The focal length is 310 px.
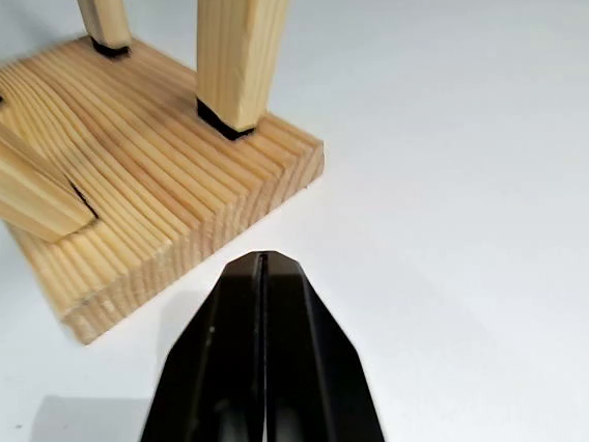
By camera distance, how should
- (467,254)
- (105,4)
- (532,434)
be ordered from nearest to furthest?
(532,434) → (467,254) → (105,4)

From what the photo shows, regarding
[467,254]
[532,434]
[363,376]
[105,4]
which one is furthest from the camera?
[105,4]

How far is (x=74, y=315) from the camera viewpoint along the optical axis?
109 millimetres

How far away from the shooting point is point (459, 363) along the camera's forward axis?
0.114 meters

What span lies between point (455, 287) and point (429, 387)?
0.143ft

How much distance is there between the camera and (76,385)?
108 mm

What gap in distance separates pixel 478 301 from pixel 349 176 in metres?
0.085

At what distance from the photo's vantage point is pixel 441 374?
0.112 metres

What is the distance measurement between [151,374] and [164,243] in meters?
0.050

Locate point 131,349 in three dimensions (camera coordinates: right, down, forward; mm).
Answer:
(-64, 50, 117)

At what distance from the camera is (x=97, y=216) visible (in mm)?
133

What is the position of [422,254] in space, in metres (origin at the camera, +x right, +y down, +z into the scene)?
(0.057, 0.015, 0.144)

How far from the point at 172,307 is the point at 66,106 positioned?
15.3cm

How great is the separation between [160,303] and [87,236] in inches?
1.62

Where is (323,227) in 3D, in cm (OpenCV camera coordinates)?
(1.4, 0.3, 15.5)

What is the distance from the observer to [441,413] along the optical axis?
0.104 m

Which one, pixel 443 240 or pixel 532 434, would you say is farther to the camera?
pixel 443 240

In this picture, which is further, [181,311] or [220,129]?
[220,129]

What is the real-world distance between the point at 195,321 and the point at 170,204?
83 mm

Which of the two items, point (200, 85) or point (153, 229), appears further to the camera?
point (200, 85)

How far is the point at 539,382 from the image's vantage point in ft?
0.362

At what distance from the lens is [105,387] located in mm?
108

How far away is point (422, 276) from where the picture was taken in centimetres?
13.7
